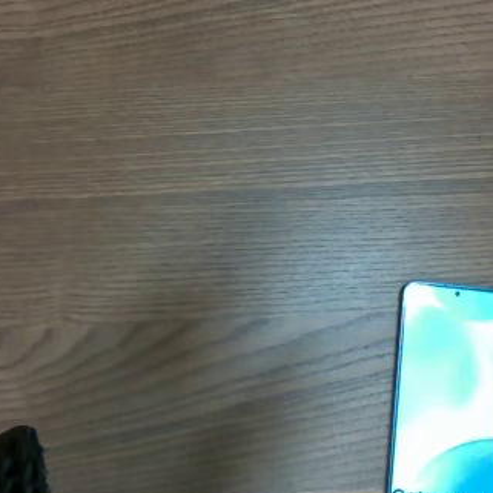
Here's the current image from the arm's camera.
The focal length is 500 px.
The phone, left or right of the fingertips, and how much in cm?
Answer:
11.2 centimeters to the right, approximately.
